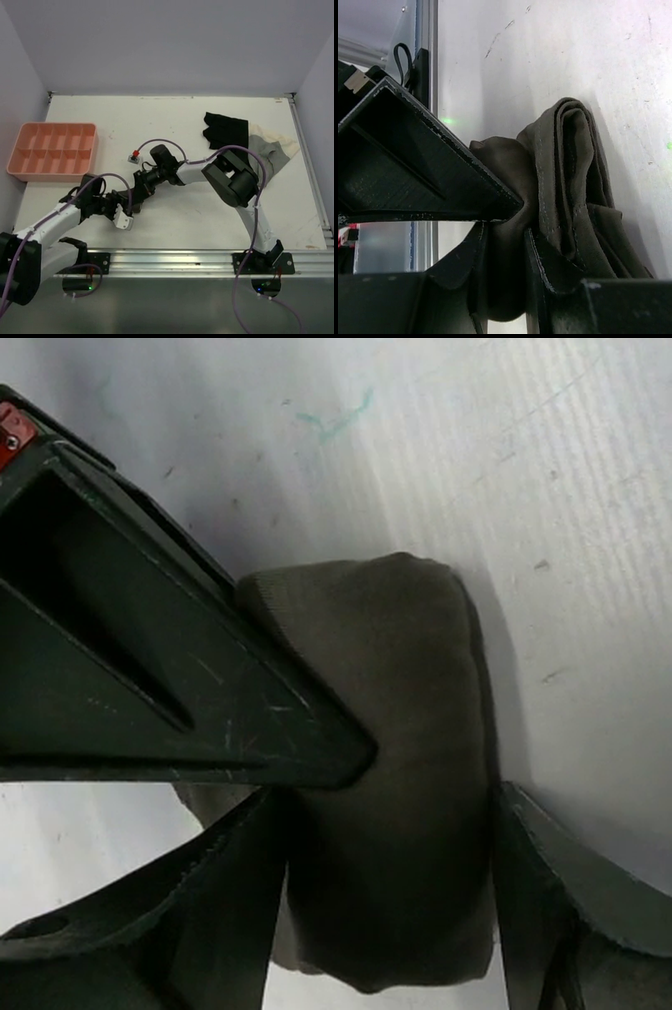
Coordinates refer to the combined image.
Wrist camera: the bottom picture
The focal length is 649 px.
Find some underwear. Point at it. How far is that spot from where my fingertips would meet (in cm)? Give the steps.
Where the fingertips would meet: pixel (395, 790), depth: about 14.8 cm
Underwear: pixel (405, 680), depth: about 13.5 cm
Forward = object depth - fingertip depth = 13.5 - 14.8 = -1.3 cm
Right of the fingertips: about 0.3 cm
Down from the fingertips: about -2.5 cm
Total distance = sqrt(forward^2 + right^2 + down^2) = sqrt((-1.3)^2 + 0.3^2 + (-2.5)^2) = 2.8 cm
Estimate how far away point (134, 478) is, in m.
0.200
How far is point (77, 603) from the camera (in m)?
0.121
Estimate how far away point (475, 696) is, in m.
0.143
